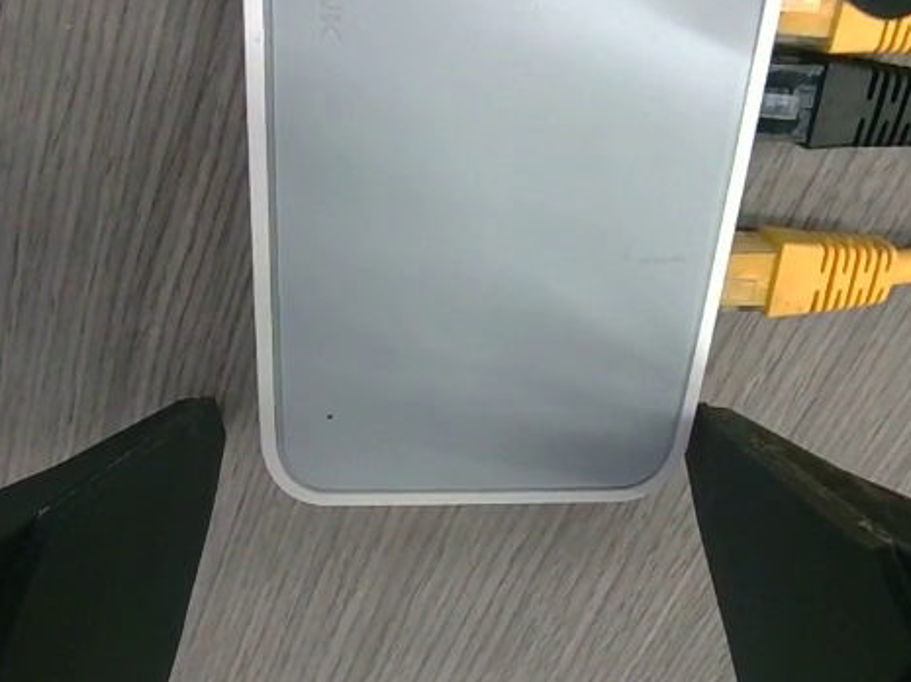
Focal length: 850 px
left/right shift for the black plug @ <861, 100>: right by 2.4 in
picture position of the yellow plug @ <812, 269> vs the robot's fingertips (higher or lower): higher
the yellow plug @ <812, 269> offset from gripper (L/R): right by 2.3 in
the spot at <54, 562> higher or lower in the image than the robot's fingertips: lower
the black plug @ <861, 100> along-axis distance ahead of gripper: 0.9 in
